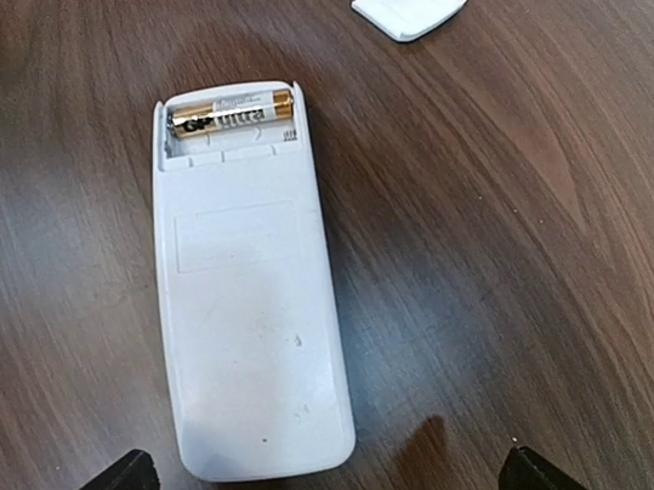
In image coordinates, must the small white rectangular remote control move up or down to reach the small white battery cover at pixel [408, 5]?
up
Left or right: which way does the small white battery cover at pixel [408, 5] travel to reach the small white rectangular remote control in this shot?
left
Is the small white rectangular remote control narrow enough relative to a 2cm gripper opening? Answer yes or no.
no
